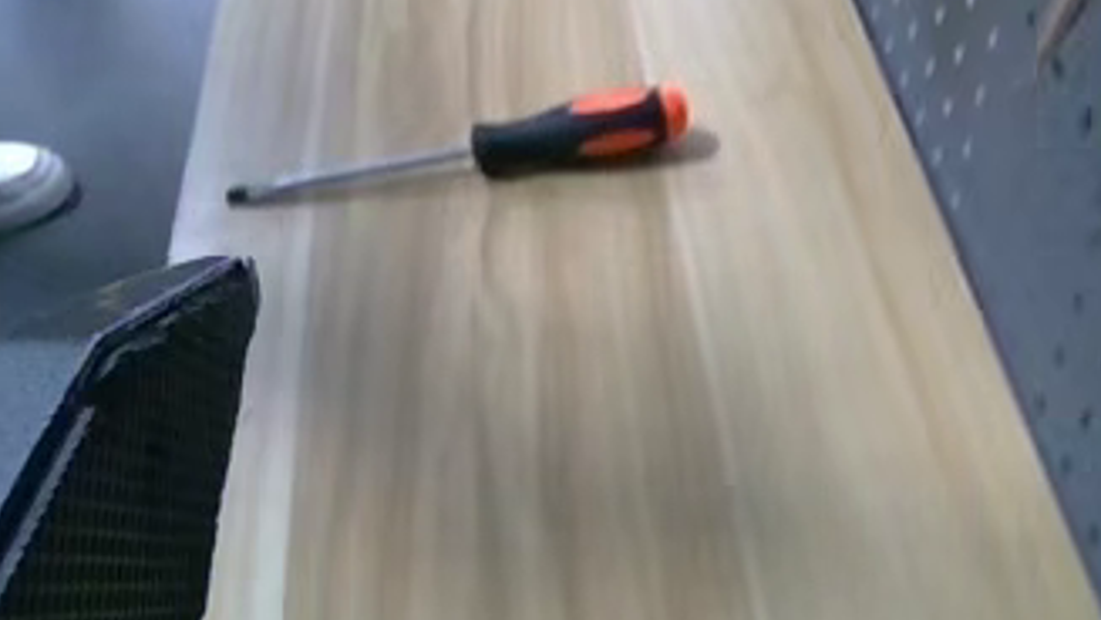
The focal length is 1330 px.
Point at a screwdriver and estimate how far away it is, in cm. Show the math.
Pixel: (611, 126)
Opposite edges: (231, 202), (690, 110)
Size in pixels = sqrt((690 - 231)**2 + (202 - 110)**2) = 468 px
True size ~ 18.1 cm
Distance = focal length * true size / size in pixels = 1330 * 18.1 / 468 = 51.4 cm
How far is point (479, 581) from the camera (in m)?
0.388
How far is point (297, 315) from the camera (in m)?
0.468
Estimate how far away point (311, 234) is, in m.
0.498
